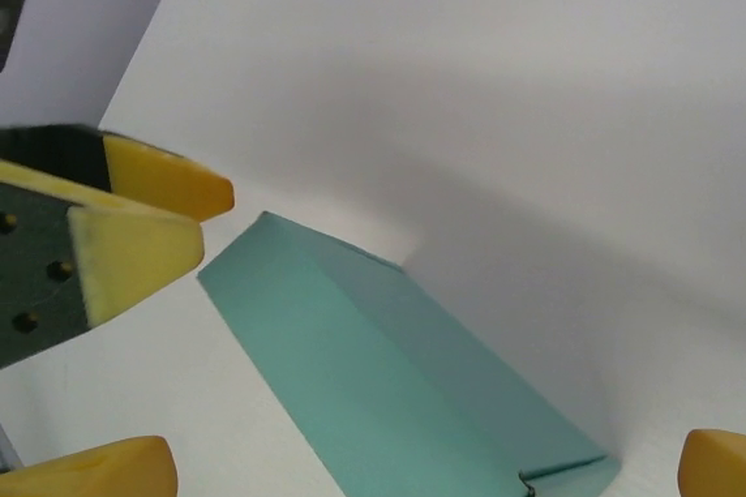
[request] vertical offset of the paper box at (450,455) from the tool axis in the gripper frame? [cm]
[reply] down by 2.6
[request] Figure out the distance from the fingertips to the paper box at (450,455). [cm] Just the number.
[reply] 3.6
